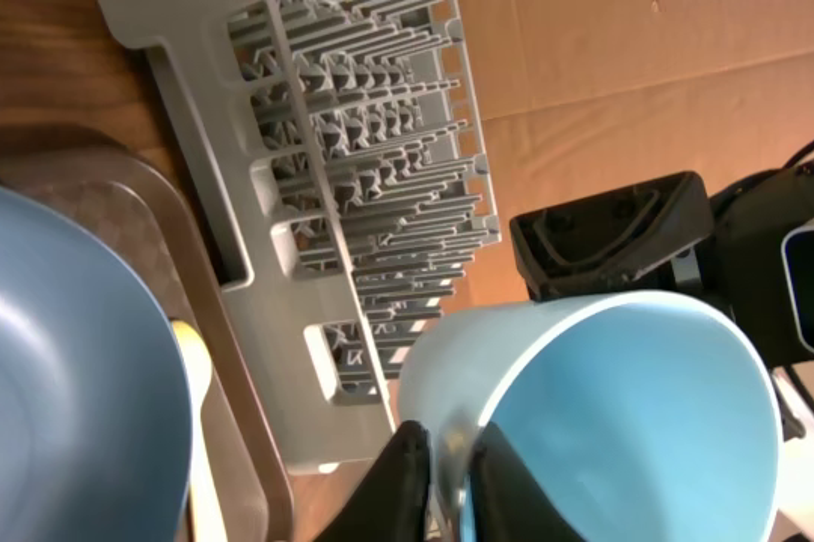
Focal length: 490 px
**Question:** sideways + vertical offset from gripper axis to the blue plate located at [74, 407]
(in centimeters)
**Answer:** left 16.7, then down 8.0

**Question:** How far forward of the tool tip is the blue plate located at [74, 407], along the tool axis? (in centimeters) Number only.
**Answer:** 9.9

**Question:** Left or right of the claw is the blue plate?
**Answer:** left

